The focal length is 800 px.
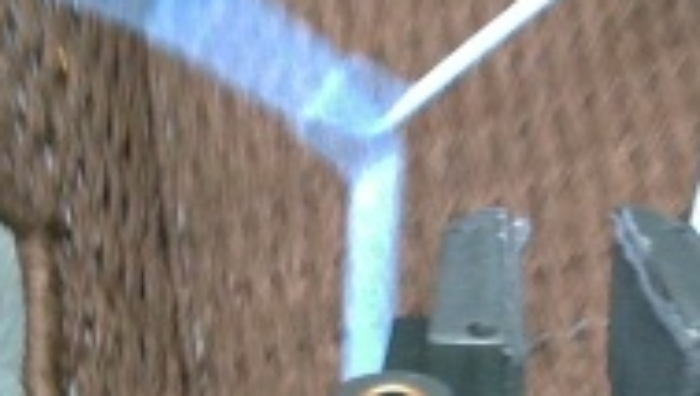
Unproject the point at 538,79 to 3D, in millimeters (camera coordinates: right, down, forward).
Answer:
(64, -40, 265)

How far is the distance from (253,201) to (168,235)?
1.10 inches

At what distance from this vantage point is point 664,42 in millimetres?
259

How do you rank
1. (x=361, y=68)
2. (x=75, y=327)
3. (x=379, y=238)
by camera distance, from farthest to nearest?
(x=361, y=68) > (x=379, y=238) > (x=75, y=327)

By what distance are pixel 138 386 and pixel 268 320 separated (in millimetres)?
44

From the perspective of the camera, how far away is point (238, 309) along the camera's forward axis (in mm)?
248

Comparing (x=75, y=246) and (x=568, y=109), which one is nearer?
(x=75, y=246)

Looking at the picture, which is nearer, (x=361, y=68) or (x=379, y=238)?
(x=379, y=238)

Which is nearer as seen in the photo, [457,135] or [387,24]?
[457,135]

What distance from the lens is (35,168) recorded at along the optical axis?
203 millimetres

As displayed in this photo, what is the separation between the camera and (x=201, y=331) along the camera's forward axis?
24.7cm

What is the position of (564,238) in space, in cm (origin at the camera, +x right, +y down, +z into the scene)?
(6.5, 1.2, 23.4)

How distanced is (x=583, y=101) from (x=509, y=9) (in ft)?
0.159

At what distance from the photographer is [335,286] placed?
24.3 cm

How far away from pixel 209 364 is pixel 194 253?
37mm

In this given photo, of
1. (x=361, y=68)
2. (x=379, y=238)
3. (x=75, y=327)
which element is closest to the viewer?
(x=75, y=327)

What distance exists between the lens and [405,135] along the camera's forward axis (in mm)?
267

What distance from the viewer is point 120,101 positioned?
0.262m

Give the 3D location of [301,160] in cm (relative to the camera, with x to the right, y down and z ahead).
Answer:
(-1.5, -1.2, 26.9)

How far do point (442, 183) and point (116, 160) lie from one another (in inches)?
3.81

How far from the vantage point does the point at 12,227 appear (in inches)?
7.43

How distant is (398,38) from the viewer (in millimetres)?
287
